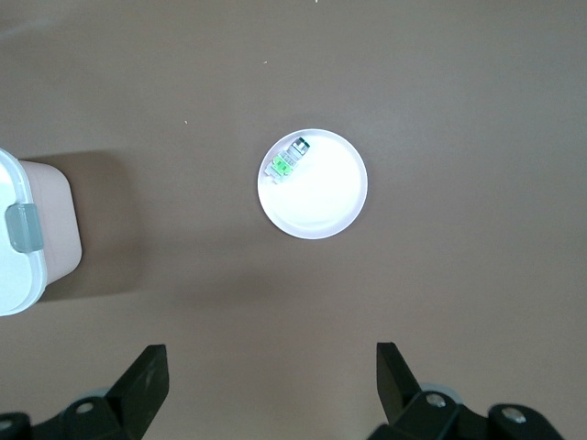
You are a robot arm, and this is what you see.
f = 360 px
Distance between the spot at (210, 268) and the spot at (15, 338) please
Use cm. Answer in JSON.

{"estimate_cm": 39.8}

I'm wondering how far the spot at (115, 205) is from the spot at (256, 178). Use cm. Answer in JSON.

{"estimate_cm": 25.6}

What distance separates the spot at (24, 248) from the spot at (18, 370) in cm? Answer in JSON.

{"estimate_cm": 35.1}

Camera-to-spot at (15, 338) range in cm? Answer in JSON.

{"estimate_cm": 65.9}

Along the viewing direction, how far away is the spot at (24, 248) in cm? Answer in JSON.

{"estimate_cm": 47.3}

